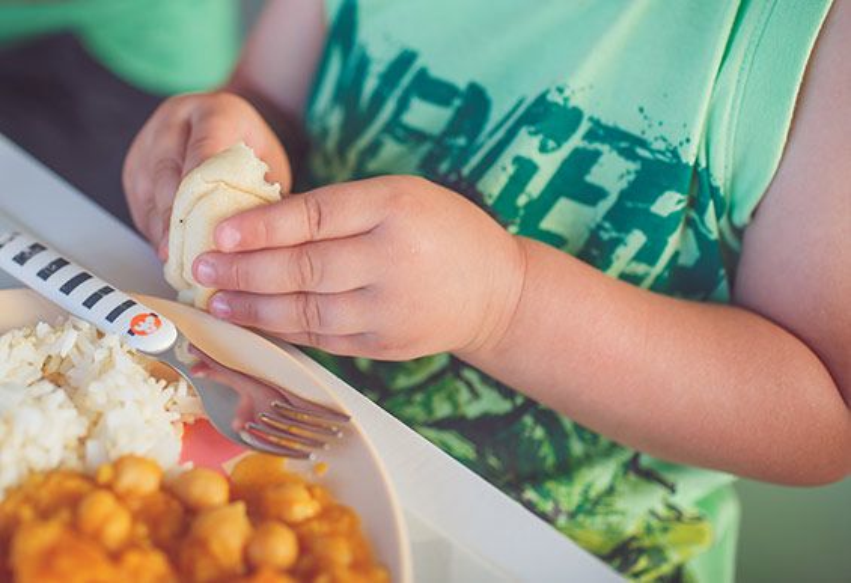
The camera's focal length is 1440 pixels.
Prompt: Checking: how far is the chickpea at (x=104, y=518) from my camera right now?
Response: 32.3 centimeters.

Prompt: How wide is the chickpea at (x=104, y=518), so I know how far to open the claw?
Response: 1.1 centimeters.

